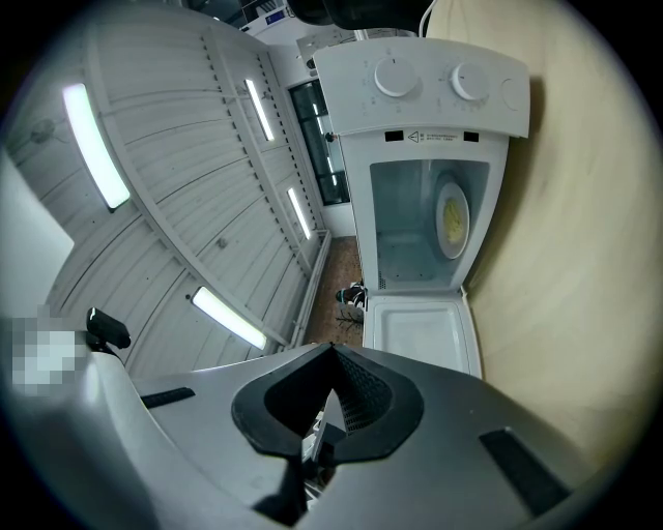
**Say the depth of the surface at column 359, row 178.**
About 0.196 metres.

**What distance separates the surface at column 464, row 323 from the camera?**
About 0.268 metres.

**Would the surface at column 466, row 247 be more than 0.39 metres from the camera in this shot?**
No.

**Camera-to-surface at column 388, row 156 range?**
About 0.167 metres.

